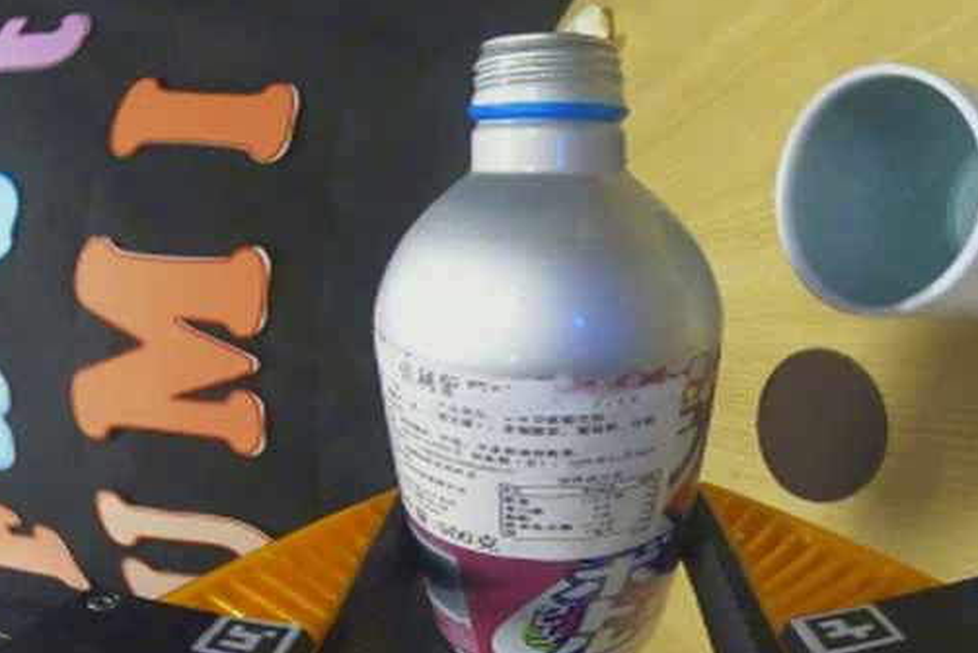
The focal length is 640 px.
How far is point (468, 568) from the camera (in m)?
0.11
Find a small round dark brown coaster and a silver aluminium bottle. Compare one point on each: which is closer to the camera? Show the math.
Small round dark brown coaster: pixel (823, 425), depth ≈ 21.5 cm
Silver aluminium bottle: pixel (548, 328), depth ≈ 9.2 cm
Comparison: 9.2 < 21.5
Closer to the camera: silver aluminium bottle
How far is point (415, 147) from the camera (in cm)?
68.2
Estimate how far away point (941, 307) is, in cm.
9.9
